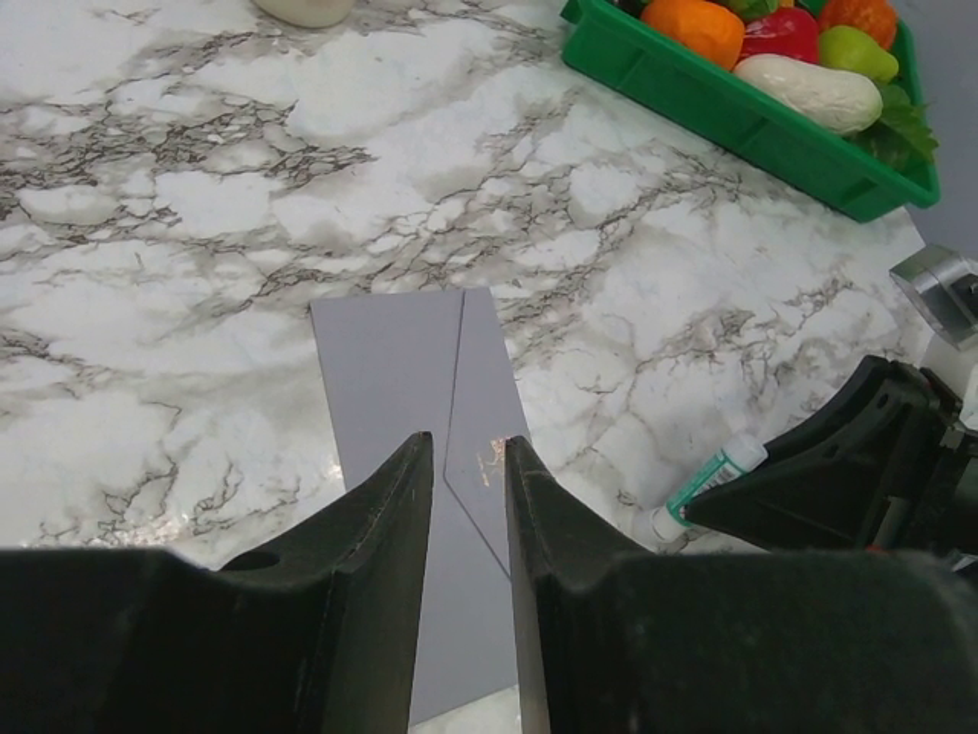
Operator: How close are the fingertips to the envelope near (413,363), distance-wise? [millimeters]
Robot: 195
